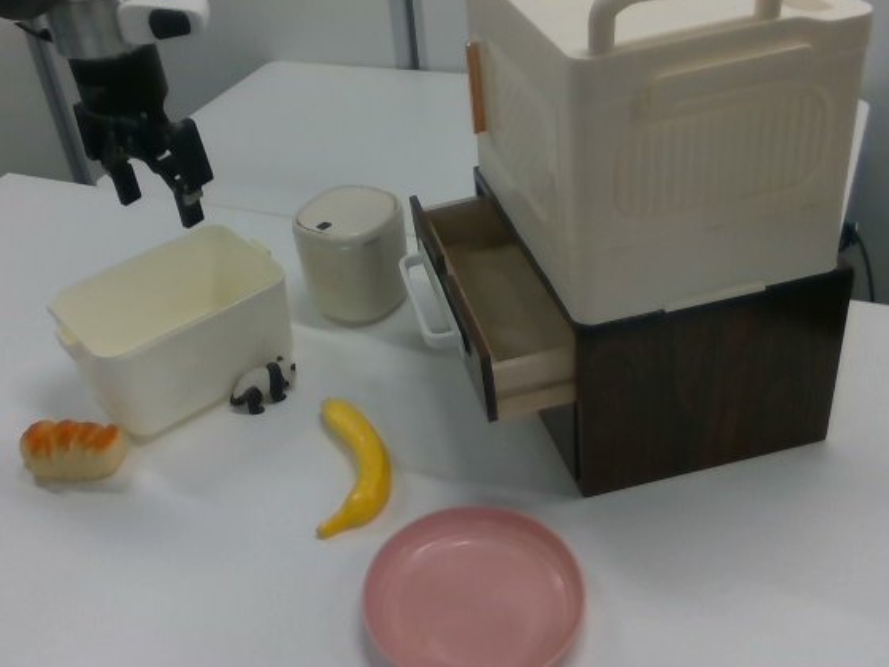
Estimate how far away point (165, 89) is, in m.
0.841
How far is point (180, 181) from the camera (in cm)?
85.1
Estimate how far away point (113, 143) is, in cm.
86.5
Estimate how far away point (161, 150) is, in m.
0.856
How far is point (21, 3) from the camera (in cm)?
68.4
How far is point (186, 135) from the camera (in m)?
0.823
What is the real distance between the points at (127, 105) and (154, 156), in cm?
5.3
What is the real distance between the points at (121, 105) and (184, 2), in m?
0.102
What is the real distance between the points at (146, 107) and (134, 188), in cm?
13.2
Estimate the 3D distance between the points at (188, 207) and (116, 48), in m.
0.154
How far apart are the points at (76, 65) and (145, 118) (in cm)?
6.9
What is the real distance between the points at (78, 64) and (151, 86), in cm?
6.3
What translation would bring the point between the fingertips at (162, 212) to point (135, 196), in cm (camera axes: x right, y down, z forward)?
-3.2, -1.7, 2.5
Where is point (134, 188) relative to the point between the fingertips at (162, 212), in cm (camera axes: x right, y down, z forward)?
-3.3, -2.5, 2.1
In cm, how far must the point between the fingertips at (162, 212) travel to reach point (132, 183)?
4.8
